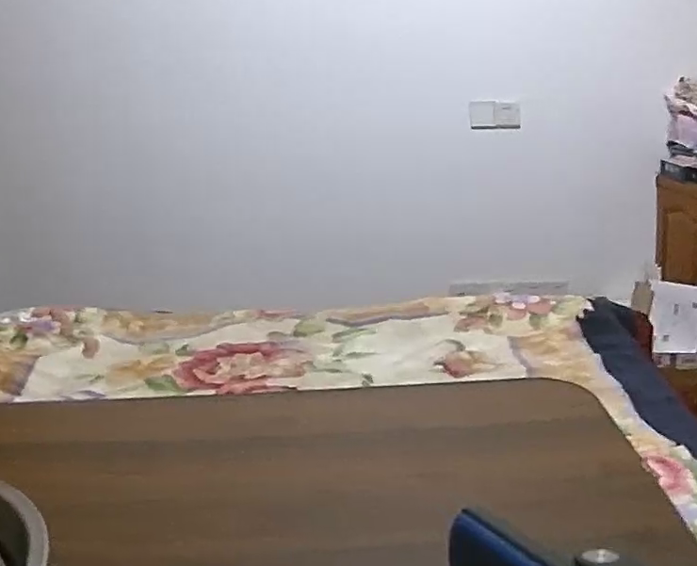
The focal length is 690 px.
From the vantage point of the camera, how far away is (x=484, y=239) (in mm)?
2362

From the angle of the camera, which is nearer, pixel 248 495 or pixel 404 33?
pixel 248 495

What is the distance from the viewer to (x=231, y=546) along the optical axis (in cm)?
36.9

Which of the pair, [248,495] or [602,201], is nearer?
[248,495]

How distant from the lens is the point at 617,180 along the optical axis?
7.540ft

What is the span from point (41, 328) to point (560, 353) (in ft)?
3.764

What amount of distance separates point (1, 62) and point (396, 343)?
1.758 metres

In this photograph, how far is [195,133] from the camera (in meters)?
2.256

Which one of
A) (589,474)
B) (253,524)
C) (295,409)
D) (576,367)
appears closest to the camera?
(253,524)

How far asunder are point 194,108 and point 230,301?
0.677 metres

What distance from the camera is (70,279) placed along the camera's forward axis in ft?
7.800

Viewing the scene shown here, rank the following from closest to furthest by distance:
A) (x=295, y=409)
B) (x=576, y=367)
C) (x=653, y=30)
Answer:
(x=295, y=409) < (x=576, y=367) < (x=653, y=30)

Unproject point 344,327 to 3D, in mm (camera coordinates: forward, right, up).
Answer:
(1570, -9, -99)

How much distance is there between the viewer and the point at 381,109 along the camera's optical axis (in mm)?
2255

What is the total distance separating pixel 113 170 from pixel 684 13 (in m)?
2.096

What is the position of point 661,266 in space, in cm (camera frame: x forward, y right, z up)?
(229.2, 111.2, 7.7)

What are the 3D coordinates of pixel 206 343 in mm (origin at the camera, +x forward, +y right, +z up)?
(1497, -308, -130)

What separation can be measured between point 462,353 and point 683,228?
3.872 feet

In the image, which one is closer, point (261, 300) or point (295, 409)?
point (295, 409)

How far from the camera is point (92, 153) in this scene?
7.432 feet

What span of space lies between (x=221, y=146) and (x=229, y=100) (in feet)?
0.518

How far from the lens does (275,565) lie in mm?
352

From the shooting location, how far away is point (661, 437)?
3.347 feet
